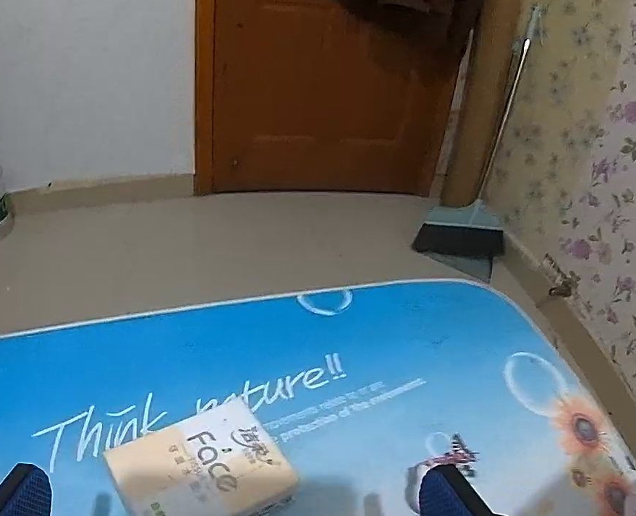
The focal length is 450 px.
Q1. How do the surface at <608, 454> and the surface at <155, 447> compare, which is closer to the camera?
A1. The surface at <155, 447> sits closer.

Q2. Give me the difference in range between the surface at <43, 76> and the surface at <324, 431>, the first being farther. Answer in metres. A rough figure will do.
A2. The surface at <43, 76> is 0.91 m farther back.

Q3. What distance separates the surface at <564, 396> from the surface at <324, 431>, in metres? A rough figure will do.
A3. It's about 0.16 m.

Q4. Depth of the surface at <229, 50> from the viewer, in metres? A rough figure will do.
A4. 1.26 m from the camera.

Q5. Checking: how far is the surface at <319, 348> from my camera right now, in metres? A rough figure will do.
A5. About 0.24 m.

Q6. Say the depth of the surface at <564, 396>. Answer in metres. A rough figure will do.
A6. Its depth is about 0.24 m.

